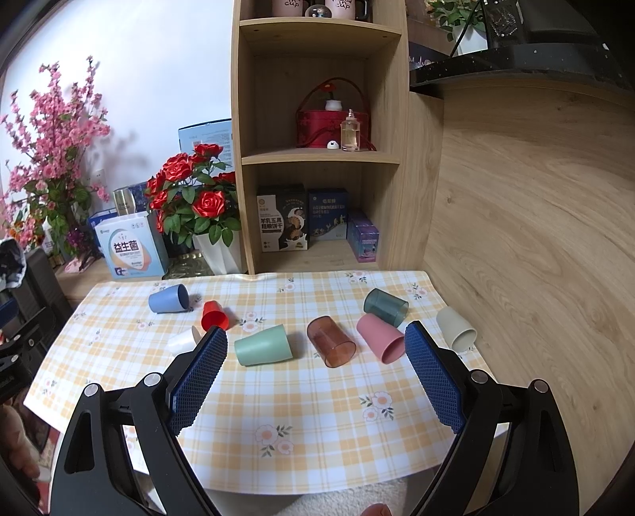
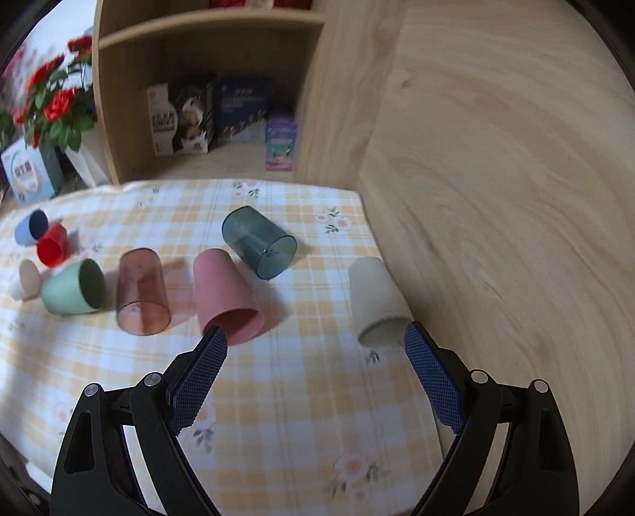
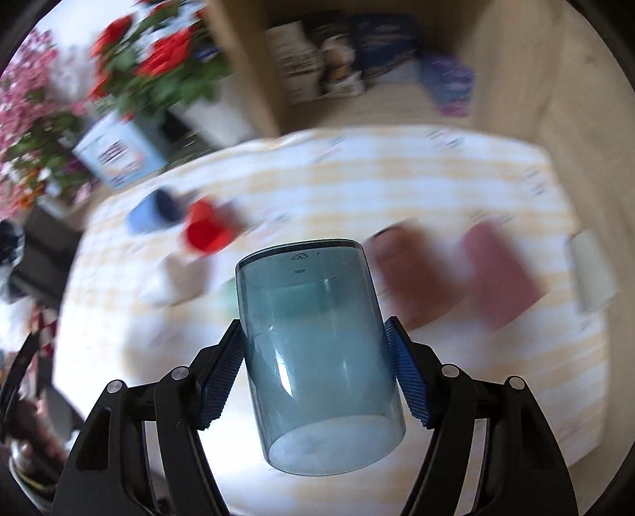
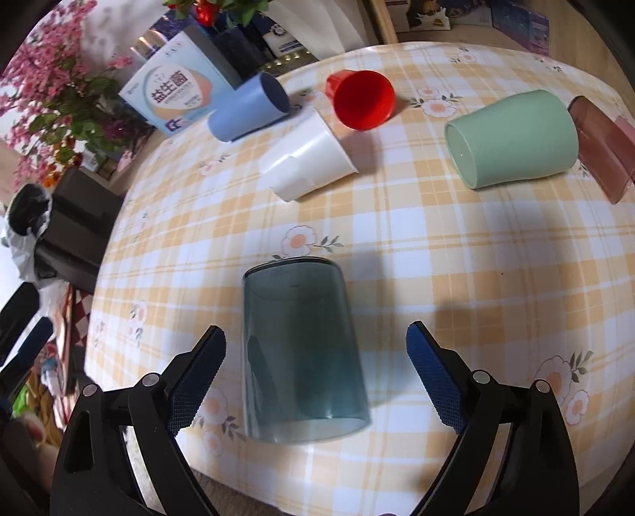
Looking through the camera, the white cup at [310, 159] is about 0.171 m away.
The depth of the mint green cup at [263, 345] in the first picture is 0.441 m.
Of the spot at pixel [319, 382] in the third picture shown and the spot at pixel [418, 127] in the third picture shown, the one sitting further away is the spot at pixel [418, 127] in the third picture shown.
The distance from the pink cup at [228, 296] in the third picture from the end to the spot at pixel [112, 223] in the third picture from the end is 0.341 m.
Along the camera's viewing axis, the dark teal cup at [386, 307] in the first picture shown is 0.537 m out.
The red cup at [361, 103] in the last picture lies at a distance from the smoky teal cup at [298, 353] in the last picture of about 0.245 m.
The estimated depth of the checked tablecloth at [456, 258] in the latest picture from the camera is 0.147 m.
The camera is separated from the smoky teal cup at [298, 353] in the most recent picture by 0.103 m.
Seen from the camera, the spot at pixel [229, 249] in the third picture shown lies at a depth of 0.331 m.
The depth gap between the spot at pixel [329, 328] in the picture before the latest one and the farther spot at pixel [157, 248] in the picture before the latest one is 0.282 m.
